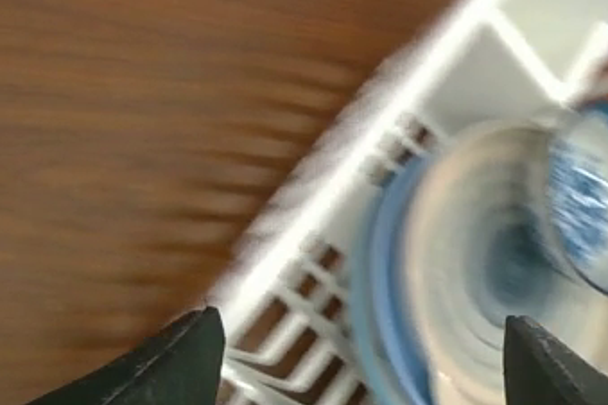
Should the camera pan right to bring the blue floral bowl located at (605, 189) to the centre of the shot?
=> Yes.
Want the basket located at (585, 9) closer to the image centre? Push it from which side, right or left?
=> Right.
